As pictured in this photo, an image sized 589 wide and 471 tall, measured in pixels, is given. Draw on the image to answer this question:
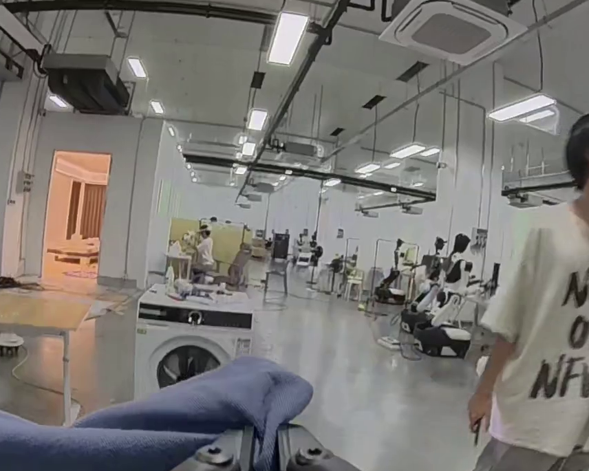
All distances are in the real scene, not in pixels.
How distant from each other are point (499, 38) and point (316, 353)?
3860mm

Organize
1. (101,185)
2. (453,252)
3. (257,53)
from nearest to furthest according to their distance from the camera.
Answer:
(453,252), (101,185), (257,53)

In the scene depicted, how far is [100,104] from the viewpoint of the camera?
5923 millimetres

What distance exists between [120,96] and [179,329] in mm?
5596

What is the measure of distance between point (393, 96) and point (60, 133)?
7.482 meters

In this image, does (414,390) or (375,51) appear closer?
(414,390)

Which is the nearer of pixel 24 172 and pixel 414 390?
pixel 414 390

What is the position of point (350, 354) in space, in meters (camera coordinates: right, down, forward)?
(0.683, 1.420, 4.517)

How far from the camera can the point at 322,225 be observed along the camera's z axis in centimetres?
850.9

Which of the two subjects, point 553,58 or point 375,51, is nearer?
point 553,58

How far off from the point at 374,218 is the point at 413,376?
5.133 metres

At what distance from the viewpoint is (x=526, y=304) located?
977mm

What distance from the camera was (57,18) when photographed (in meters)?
5.195

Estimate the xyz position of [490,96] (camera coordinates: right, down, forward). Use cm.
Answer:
(392.2, -280.7, 692.7)

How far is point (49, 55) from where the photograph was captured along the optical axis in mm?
4719

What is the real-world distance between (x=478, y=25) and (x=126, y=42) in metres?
7.393

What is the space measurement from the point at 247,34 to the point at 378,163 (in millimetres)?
3985

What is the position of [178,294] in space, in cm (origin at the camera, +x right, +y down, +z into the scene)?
(-62.3, 31.5, 202.2)

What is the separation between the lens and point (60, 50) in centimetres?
560.4

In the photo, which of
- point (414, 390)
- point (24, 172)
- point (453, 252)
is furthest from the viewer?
point (24, 172)

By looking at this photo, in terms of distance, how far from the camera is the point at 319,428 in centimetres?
246.4

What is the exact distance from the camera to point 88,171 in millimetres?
6606

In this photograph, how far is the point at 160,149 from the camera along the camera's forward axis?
672.6 centimetres
